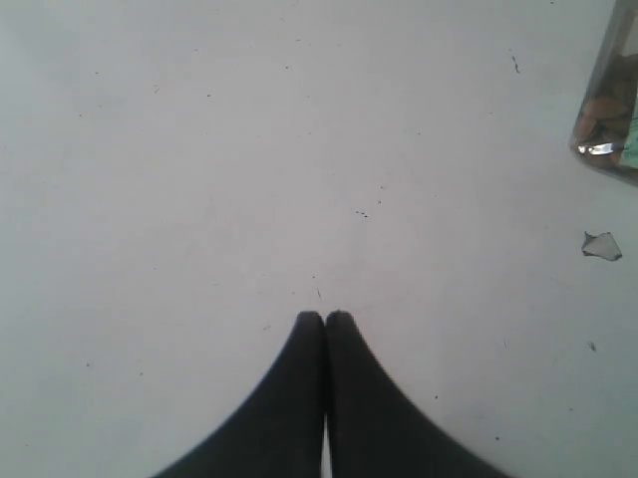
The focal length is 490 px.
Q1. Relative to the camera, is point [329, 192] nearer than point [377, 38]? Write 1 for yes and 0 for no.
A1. 1

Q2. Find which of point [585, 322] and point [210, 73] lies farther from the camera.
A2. Point [210, 73], it's more distant.

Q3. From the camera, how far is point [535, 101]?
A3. Around 38.9 cm.

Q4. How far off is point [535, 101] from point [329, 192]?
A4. ~18.7 cm

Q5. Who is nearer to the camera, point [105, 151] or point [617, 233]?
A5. Point [617, 233] sits closer.

